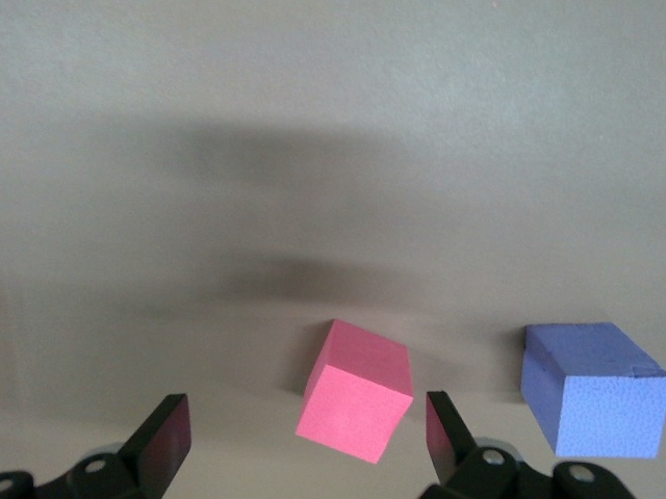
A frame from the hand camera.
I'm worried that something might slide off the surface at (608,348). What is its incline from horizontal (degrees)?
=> 87°
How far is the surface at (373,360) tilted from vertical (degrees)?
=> 4°
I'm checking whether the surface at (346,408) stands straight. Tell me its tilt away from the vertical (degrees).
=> 88°
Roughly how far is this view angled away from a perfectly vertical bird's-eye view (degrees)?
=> 18°
